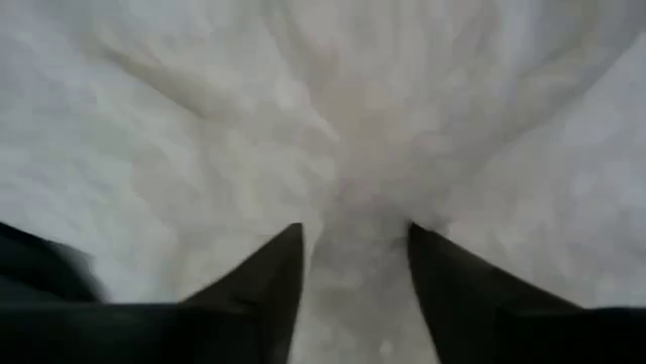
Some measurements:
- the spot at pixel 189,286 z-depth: 190 mm
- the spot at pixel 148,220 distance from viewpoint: 186 mm
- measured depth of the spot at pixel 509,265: 162 mm
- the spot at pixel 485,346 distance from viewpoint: 67 mm
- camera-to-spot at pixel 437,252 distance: 87 mm
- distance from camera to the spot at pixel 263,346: 69 mm
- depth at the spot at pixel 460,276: 76 mm
